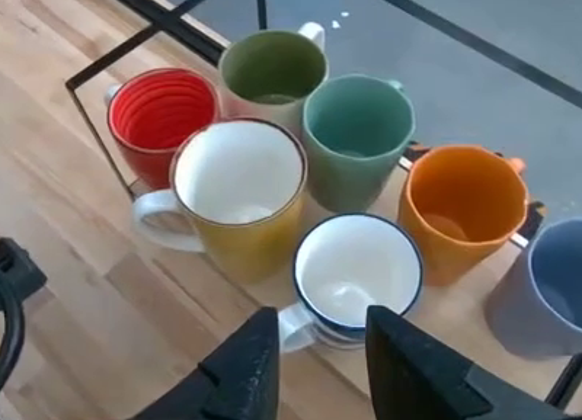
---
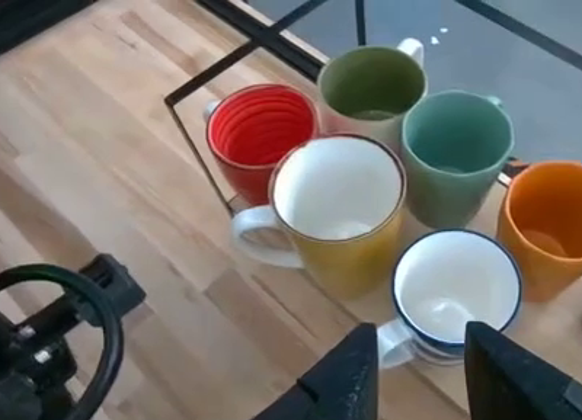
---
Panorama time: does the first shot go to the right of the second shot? Yes.
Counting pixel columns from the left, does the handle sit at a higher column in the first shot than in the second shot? No.
